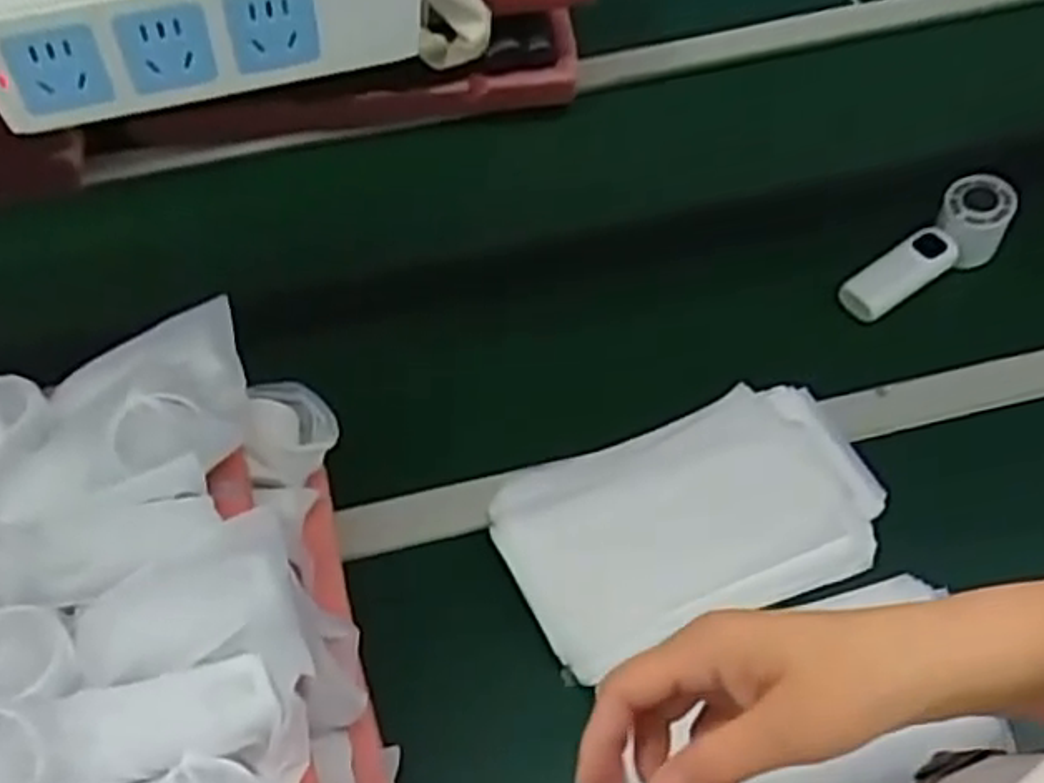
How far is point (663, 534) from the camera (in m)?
0.713
